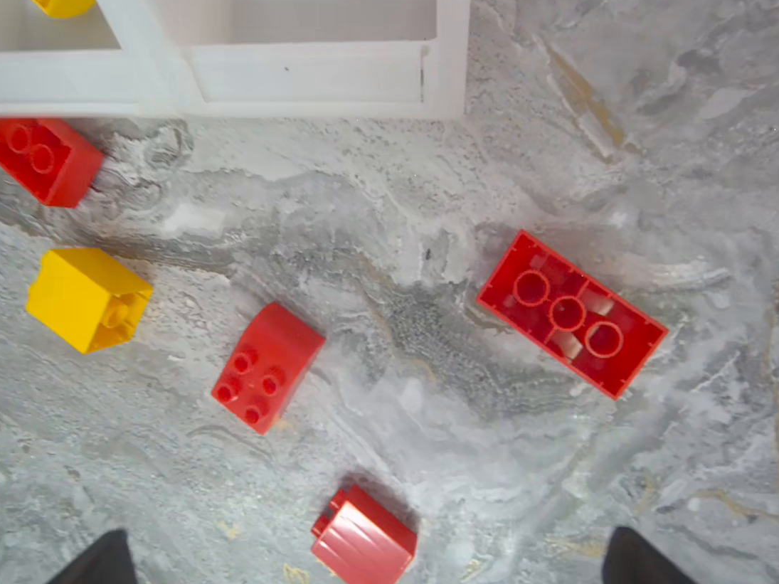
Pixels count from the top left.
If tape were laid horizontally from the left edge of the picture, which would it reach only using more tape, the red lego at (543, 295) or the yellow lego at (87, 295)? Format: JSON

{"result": "the red lego"}

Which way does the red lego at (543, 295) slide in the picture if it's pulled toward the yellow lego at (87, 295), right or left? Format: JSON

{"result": "left"}

